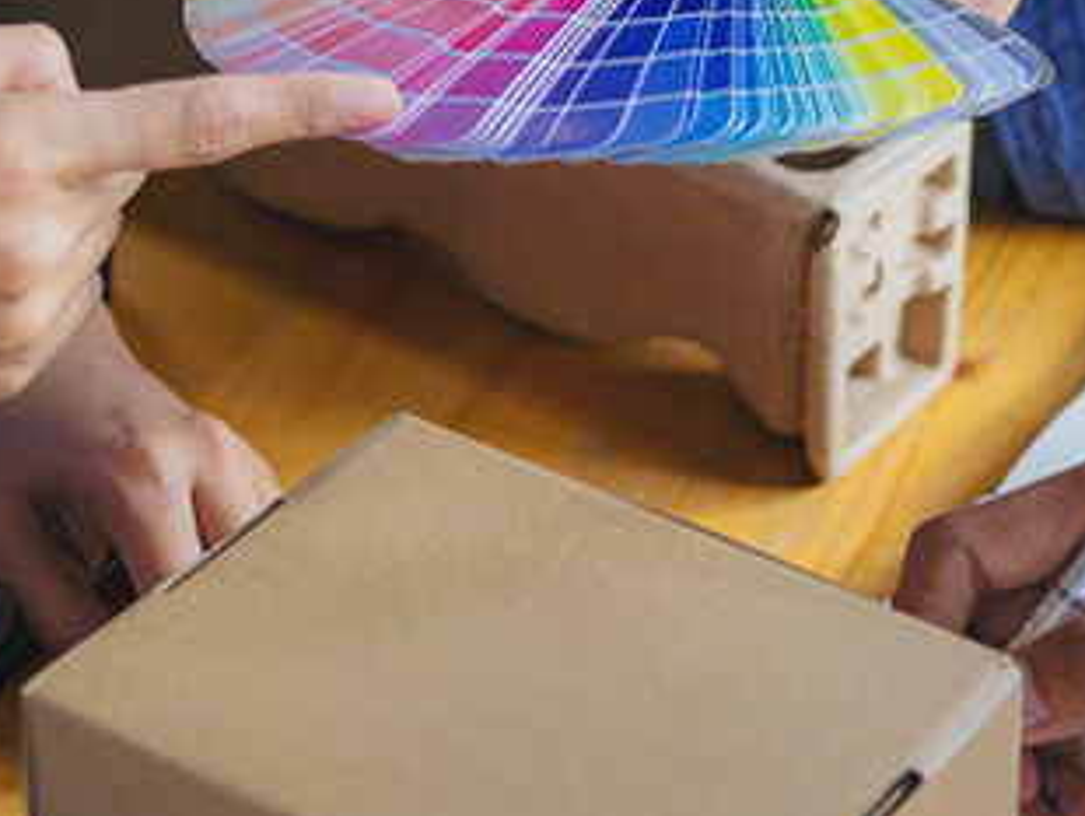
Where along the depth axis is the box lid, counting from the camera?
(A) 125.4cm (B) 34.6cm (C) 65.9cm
C
